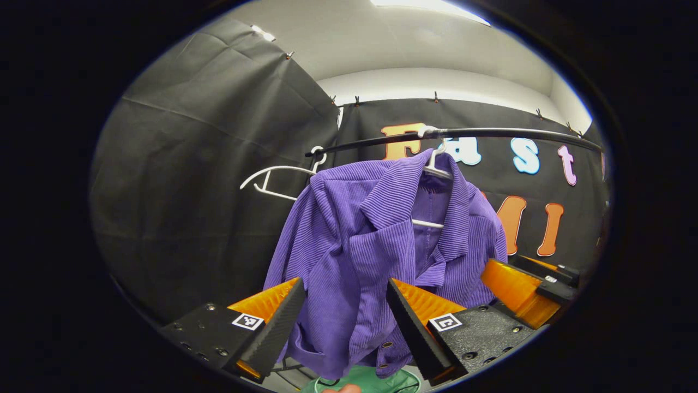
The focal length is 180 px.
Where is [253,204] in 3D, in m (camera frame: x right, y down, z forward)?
(-0.354, 0.022, 0.585)

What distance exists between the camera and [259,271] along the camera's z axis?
0.58m

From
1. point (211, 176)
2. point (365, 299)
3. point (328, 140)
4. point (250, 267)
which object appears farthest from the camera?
point (328, 140)

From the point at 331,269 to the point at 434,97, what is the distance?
115.7cm

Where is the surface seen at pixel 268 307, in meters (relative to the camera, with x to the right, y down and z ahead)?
(-0.054, 0.083, 0.088)

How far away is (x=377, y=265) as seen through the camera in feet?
0.75

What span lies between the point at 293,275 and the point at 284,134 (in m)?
0.71

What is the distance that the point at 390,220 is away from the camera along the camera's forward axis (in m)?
0.23

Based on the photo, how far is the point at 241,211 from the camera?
534mm

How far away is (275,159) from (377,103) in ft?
2.86

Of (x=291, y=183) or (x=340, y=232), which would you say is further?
(x=291, y=183)

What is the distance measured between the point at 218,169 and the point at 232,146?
0.11m

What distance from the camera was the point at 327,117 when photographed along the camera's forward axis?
3.497 feet

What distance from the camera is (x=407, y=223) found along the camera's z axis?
9.09 inches

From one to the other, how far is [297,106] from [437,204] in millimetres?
863

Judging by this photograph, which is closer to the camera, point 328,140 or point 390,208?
point 390,208

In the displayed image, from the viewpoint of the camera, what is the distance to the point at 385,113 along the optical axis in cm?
101.2

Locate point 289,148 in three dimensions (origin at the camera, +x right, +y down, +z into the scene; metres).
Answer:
(-0.279, -0.273, 0.757)

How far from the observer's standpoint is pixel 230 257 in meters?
0.47

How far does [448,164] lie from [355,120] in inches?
42.07

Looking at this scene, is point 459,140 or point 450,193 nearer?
point 450,193

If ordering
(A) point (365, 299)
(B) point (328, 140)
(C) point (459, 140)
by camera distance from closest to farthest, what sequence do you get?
(A) point (365, 299), (C) point (459, 140), (B) point (328, 140)

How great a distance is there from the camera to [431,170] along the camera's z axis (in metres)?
0.26
